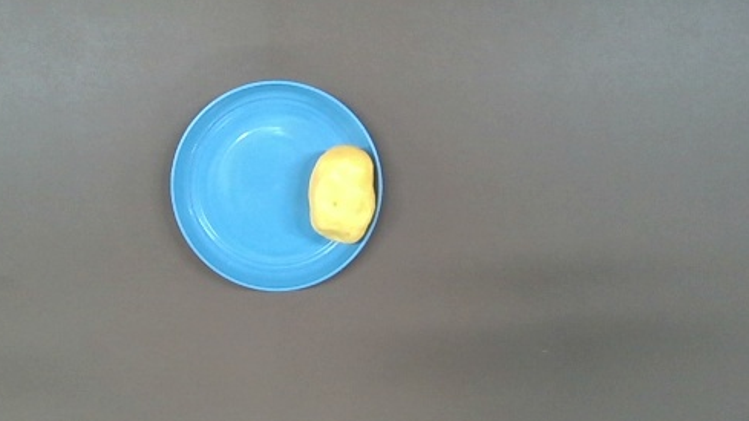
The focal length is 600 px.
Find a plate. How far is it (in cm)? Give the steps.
Location: (251, 147)
Edges: (276, 80), (276, 290)
Size in pixels = 290 - 80 = 210 px
True size ~ 20.1 cm
Distance = focal length * true size / size in pixels = 600 * 20.1 / 210 = 57.4 cm
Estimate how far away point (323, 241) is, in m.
0.586
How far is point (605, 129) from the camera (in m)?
0.571
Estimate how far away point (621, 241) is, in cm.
58.7
